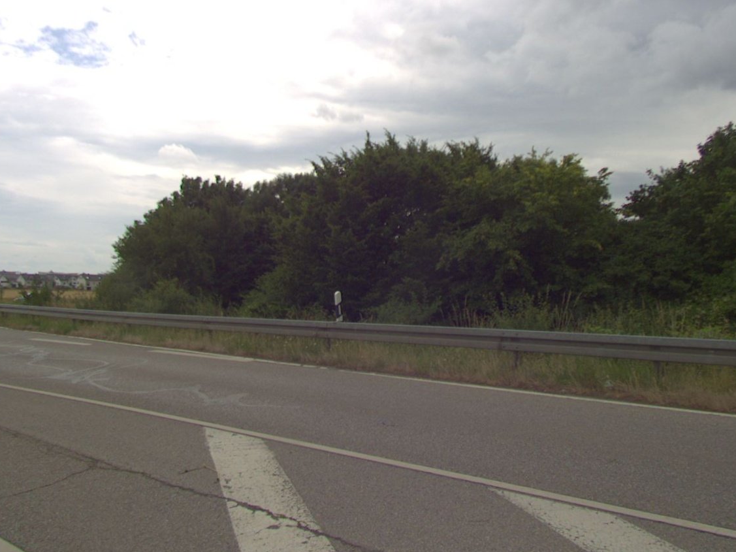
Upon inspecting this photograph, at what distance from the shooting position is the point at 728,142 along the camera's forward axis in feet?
66.6

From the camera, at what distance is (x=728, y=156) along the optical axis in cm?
1995

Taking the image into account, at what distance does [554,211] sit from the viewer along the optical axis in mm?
20272

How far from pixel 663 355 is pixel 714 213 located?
1148cm

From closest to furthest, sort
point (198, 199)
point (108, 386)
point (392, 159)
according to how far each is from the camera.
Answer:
point (108, 386)
point (392, 159)
point (198, 199)

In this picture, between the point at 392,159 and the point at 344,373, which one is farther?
the point at 392,159

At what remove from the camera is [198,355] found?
540 inches

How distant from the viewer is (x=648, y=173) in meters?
23.6

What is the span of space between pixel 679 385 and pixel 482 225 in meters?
14.1

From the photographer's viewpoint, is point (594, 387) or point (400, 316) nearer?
point (594, 387)

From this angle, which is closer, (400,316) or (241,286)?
(400,316)

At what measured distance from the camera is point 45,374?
10.5 metres

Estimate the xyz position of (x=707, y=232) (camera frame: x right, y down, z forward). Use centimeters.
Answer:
(875, -109, 1747)

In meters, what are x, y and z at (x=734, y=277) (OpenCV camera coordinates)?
(9.01, 0.03, 16.74)

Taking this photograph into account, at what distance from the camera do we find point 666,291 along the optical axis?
1805 cm

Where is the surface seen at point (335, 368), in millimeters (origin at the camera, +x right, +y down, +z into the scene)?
(-581, 1554, 11319)

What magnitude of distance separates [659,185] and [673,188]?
1846 millimetres

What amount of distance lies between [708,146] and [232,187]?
99.5 ft

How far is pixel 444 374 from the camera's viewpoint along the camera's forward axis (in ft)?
33.2

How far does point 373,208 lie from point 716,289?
30.8ft

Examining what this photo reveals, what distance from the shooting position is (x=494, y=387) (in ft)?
30.5

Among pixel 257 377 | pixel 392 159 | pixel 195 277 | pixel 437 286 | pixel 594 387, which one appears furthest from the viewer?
pixel 195 277

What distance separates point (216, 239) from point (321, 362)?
2177 cm
